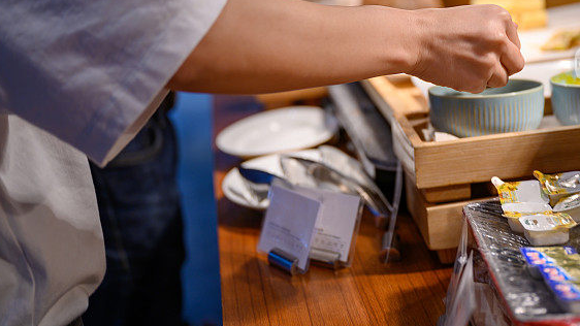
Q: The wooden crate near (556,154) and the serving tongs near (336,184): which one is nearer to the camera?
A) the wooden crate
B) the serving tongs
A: A) the wooden crate
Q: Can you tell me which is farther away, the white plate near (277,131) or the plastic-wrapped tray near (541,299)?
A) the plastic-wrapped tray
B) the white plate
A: B) the white plate
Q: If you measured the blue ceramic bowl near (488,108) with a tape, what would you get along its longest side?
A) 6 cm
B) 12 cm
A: B) 12 cm
